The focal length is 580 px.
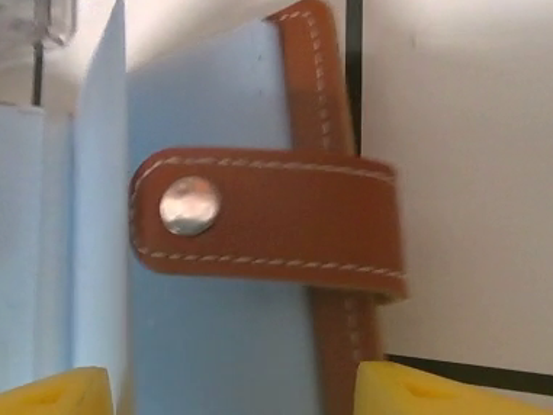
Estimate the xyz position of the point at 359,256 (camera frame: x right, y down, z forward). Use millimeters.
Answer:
(14, 8, 97)

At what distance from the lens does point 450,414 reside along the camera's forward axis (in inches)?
2.98

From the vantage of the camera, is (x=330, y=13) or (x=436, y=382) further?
(x=330, y=13)

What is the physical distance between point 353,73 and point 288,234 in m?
0.06

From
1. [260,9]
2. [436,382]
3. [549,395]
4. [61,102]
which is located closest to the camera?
[436,382]

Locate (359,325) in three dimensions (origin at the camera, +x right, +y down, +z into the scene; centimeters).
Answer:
(1.5, 2.2, 10.9)

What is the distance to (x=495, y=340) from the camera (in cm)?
12.0

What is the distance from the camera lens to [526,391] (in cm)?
11.8

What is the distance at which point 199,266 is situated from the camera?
9.4 centimetres

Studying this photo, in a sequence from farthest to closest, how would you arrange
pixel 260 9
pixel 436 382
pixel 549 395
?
pixel 260 9 > pixel 549 395 > pixel 436 382

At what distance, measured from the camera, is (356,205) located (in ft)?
0.32

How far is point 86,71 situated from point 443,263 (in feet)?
0.35

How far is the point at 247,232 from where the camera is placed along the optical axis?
95mm

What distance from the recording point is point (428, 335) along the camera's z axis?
12.5cm

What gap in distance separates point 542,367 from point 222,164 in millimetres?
74

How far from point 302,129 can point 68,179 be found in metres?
0.07

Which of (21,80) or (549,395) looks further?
(21,80)

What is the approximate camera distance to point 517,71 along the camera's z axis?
0.12 m

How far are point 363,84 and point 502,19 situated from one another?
0.03 m

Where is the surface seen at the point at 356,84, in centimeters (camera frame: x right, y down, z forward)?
(1.8, -2.8, 13.3)

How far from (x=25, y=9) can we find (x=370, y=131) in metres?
0.11

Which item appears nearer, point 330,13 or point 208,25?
point 330,13

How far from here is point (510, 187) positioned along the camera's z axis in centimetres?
12.0
